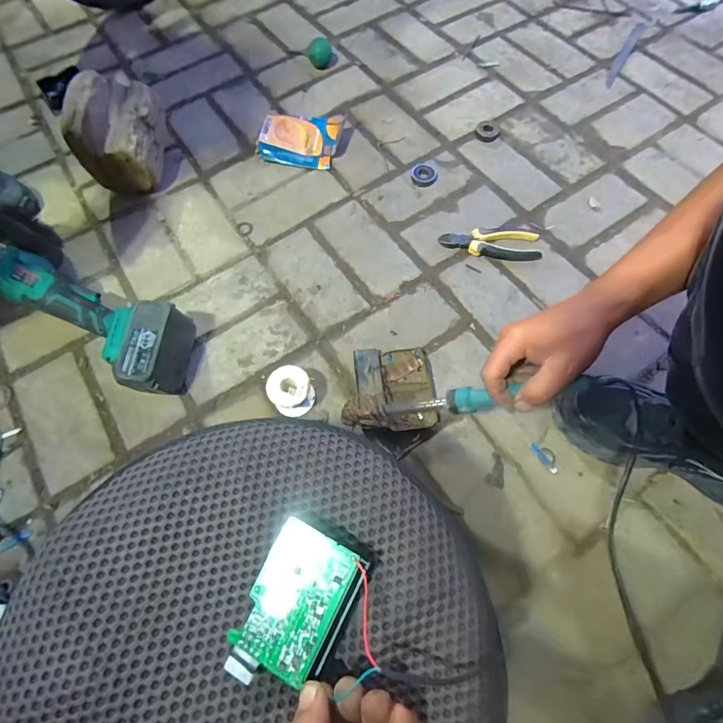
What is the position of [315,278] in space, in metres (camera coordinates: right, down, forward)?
(-0.072, -0.129, 0.609)

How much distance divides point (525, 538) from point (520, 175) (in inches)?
22.87

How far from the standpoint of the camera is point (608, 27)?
0.818m

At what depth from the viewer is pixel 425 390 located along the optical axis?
1.744ft

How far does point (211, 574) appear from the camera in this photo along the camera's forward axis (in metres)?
0.261

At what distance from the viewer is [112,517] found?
10.50 inches

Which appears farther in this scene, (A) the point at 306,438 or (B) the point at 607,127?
(B) the point at 607,127

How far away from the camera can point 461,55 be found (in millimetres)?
795

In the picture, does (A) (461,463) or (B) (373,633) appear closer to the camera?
(B) (373,633)

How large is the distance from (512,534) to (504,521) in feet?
0.052

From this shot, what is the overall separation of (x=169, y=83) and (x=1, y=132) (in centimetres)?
31.1

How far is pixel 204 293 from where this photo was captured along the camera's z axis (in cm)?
60.1

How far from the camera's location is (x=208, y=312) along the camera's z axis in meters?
0.588

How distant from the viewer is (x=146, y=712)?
230 millimetres

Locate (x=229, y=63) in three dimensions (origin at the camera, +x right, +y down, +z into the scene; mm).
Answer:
(-266, -598, 784)

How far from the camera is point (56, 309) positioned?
526 mm

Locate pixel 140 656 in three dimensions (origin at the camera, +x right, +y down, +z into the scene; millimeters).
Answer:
(-136, 181, 240)

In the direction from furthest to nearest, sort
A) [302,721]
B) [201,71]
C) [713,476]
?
1. [201,71]
2. [713,476]
3. [302,721]

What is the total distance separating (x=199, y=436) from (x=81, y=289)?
395 millimetres

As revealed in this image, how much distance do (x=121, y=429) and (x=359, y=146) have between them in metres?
0.600

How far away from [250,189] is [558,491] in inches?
26.15

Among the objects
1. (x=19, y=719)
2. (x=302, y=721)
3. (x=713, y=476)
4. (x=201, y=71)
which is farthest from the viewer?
(x=201, y=71)

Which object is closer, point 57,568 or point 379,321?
point 57,568
